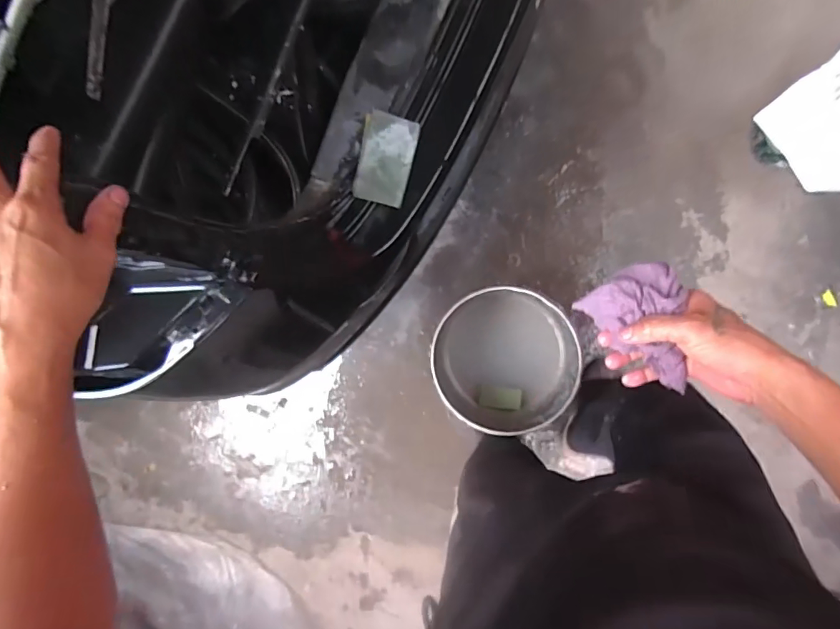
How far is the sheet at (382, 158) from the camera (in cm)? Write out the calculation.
Endpoints: (395, 115), (374, 202)
Actual size ≈ 12.7 cm
Size in pixels = √((395 − 374)² + (202 − 115)²) = 89 px
Focal length ≈ 480 px
Depth = focal length × actual size ÷ size in pixels = 480 × 12.7 ÷ 89 = 68.5 cm
